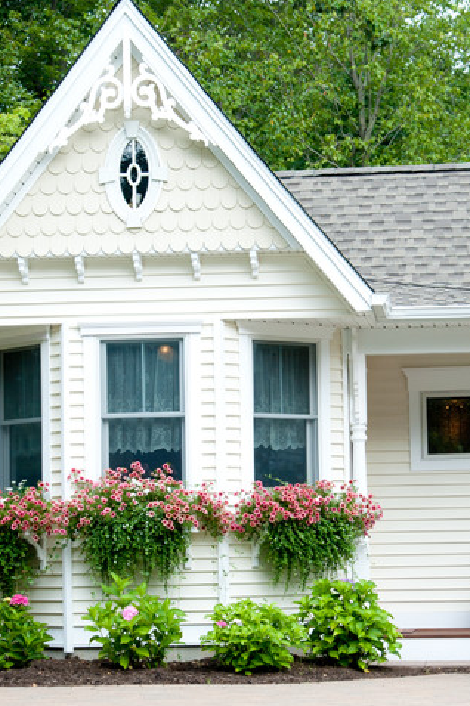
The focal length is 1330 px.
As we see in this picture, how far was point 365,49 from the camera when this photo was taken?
21674 millimetres

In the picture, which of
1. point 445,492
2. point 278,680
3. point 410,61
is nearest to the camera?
point 278,680

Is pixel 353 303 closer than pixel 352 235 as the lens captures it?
Yes

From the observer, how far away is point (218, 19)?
2356 cm

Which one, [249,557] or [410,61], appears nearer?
[249,557]

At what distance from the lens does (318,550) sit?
1164 cm

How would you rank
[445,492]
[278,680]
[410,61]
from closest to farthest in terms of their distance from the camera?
1. [278,680]
2. [445,492]
3. [410,61]

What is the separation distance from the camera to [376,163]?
2258 cm

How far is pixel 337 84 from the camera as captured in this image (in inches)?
873

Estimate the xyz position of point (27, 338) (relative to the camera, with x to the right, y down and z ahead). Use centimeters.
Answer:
(-193, -13, 1236)

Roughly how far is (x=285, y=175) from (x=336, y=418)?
411cm

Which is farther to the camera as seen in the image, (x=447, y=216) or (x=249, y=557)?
(x=447, y=216)

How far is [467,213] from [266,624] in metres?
5.15

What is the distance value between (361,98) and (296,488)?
11.9 m

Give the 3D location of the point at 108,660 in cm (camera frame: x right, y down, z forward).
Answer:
(-110, 267, 1141)

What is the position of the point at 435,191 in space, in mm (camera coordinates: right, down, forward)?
(2160, -1739, 14421)

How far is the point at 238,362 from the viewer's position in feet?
39.5

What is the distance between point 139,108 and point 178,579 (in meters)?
4.26

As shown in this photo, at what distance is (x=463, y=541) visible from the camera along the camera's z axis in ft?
42.9

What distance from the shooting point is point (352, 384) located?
12510 millimetres

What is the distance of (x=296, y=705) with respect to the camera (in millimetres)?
8972

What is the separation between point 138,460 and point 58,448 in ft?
2.42

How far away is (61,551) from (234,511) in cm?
161
